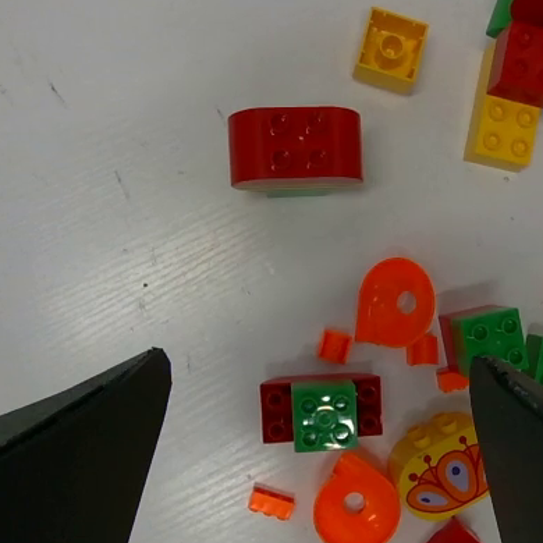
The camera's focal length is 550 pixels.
- If a robot told to pick up whichever of the longer yellow brick at (504, 127) or the small yellow brick at (391, 46) is on the left grabbed the wrong one, which did it grab?
= the longer yellow brick
- If a tool sits on the left side of the longer yellow brick at (504, 127) in the camera's view and pushes it sideways, will the longer yellow brick at (504, 127) move away from the gripper?
= yes
- Where would you grab the small yellow brick at (391, 46), its right or left side, to pull it in toward the middle of the image?
= left
